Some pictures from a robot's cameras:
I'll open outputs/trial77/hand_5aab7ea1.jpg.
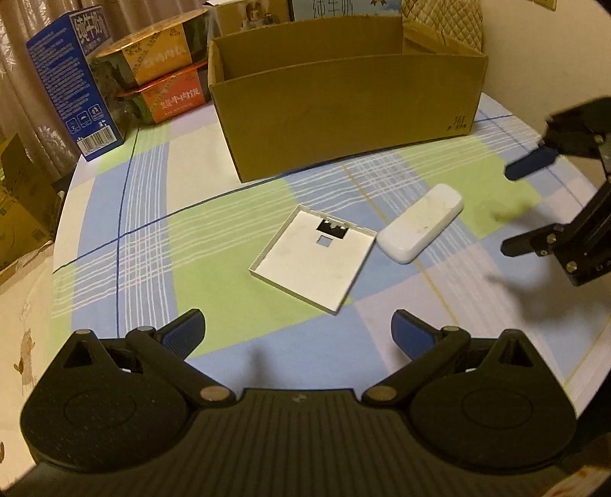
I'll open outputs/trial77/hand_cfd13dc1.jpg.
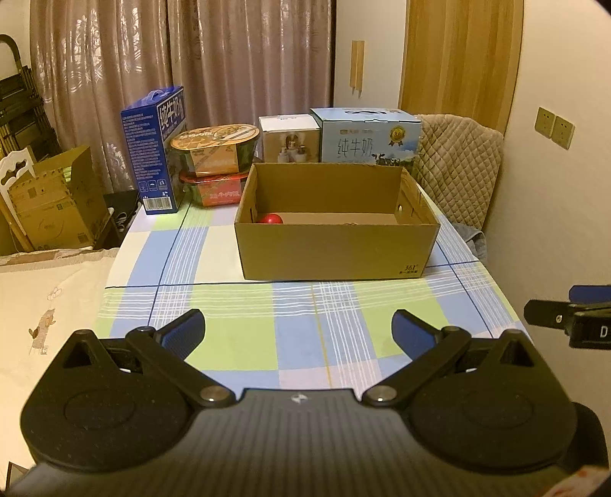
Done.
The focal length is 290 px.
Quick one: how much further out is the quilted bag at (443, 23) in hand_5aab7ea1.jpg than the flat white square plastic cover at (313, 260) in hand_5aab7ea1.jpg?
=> 31.7 cm
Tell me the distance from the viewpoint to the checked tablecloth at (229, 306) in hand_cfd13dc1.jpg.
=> 46.9 cm
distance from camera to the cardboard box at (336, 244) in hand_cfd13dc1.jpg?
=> 45.2 cm
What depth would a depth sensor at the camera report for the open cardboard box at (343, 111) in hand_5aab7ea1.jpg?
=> 27.7 cm
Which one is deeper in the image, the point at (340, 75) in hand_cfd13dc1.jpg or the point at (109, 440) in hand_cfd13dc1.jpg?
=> The point at (340, 75) in hand_cfd13dc1.jpg
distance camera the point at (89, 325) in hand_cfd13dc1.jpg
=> 68.3 cm
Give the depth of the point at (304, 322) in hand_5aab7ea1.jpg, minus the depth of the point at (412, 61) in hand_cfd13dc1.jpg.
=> -44.3 cm
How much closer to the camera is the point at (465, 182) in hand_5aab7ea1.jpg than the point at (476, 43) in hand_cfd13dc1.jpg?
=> 31.8 cm
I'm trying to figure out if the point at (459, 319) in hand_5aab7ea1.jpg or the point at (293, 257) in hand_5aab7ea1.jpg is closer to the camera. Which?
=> The point at (459, 319) in hand_5aab7ea1.jpg
